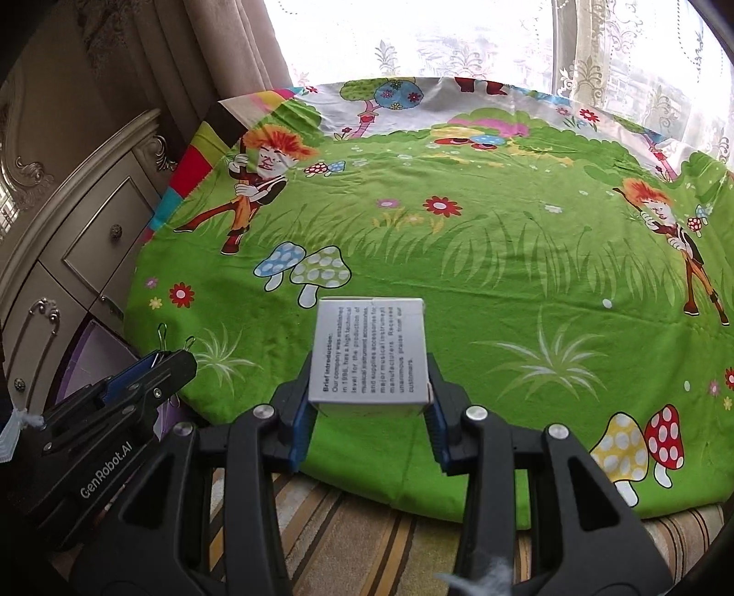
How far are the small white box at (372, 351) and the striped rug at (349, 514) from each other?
11.3 cm.
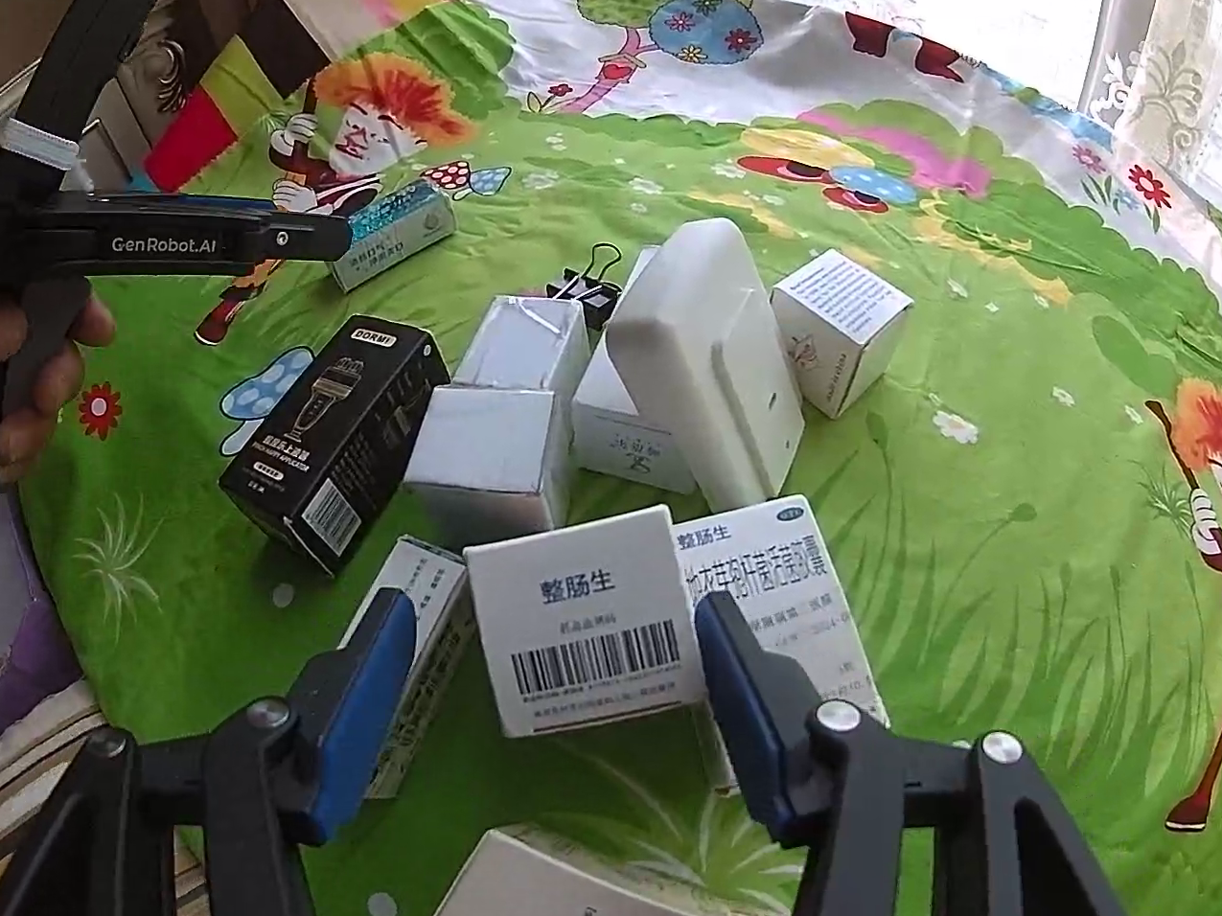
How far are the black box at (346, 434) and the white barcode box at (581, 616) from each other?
10.5 cm.
